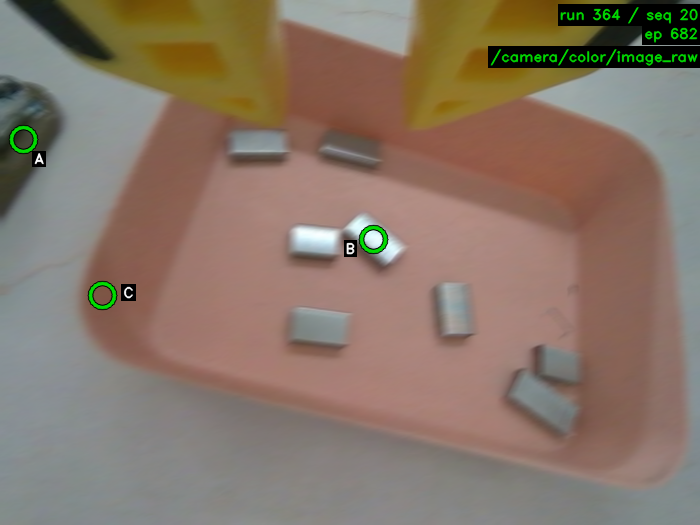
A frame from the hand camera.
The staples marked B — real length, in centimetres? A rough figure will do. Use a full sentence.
The longest side of the staples marked B is approximately 2 cm.

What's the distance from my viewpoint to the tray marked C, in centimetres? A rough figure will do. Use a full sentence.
The range from the camera to the tray marked C is 12 cm.

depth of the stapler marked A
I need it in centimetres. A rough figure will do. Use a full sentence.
From the lens, the stapler marked A is about 16 cm away.

